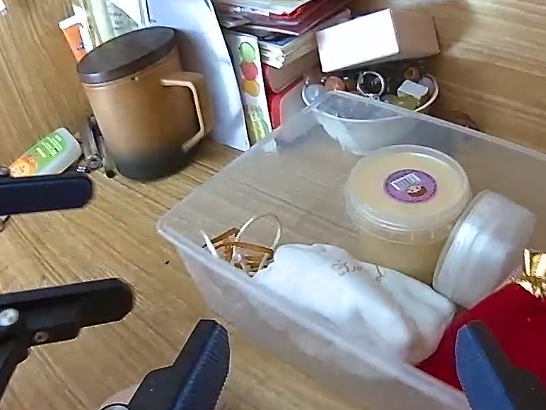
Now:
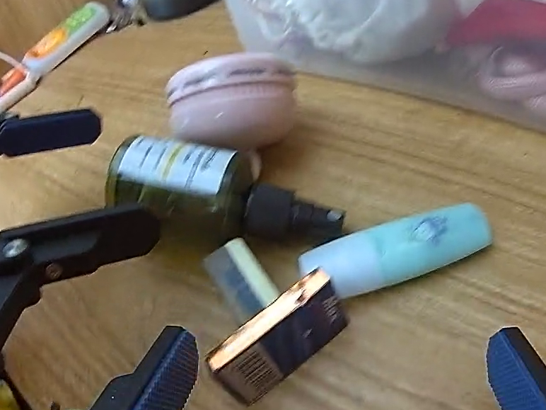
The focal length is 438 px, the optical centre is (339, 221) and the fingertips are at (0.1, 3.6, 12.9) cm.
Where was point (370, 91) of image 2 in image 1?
[327, 392]
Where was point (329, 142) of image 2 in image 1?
out of view
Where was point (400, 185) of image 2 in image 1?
out of view
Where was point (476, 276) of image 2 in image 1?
out of view
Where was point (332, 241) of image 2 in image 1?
out of view
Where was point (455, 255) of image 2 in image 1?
out of view
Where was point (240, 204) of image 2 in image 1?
out of view
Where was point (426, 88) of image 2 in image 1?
[384, 404]
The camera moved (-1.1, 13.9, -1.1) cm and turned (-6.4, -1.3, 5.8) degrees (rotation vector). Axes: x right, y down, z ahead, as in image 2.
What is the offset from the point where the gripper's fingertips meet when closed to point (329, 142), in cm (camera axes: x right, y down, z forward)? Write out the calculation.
In image 1: out of view, so can't triangulate
Depth ≈ 21.8 cm
Right of the camera = (x - centre x) * depth / focal length = (329 - 339) * 21.8 / 438 = -0.5 cm
Down from the camera = (y - centre y) * depth / focal length = (142 - 221) * 21.8 / 438 = -3.9 cm
Offset = (right, down, depth) - fingertips = (-0.5, -3.9, 21.8) - (0.1, 3.6, 12.9) = (-0.6, -7.5, 8.9) cm
Would closing now pinch that exact spot? no
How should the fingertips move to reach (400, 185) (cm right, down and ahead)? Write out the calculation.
In image 1: out of view, so can't triangulate
Depth ≈ 19.3 cm
Right of the camera = (x - centre x) * depth / focal length = (400 - 339) * 19.3 / 438 = 2.7 cm
Down from the camera = (y - centre y) * depth / focal length = (185 - 221) * 19.3 / 438 = -1.6 cm
Offset = (right, down, depth) - fingertips = (2.7, -1.6, 19.3) - (0.1, 3.6, 12.9) = (2.6, -5.2, 6.4) cm
Would closing now pinch that exact spot? no
